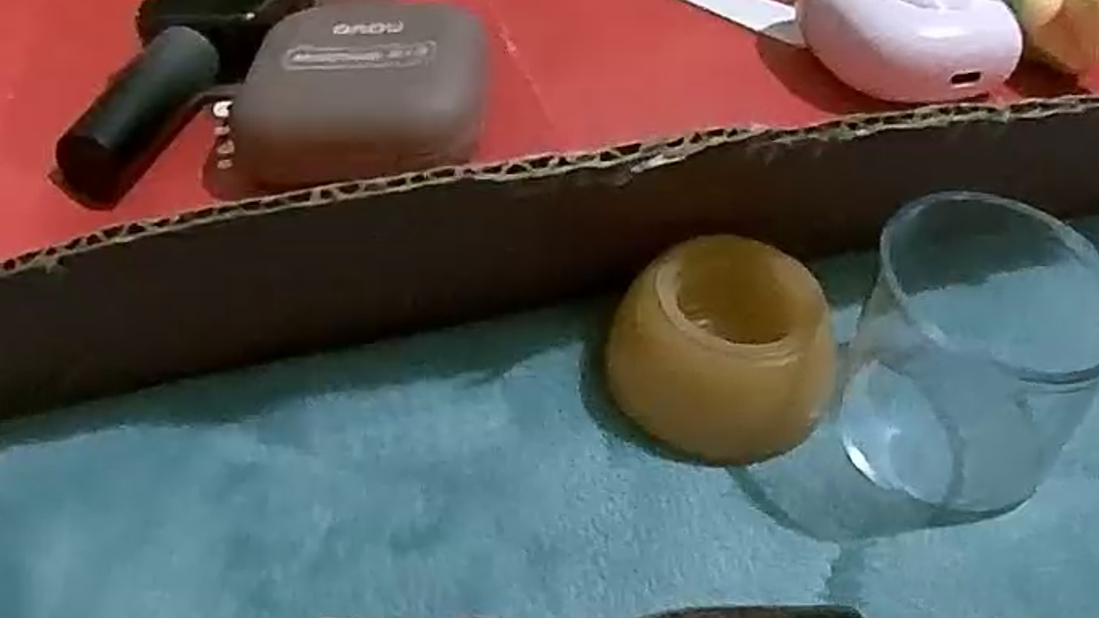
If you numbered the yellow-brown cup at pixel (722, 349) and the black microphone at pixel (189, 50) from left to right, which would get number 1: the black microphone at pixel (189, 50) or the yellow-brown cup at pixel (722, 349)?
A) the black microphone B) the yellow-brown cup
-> A
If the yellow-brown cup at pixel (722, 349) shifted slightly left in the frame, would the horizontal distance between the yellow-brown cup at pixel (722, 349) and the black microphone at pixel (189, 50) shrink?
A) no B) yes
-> B
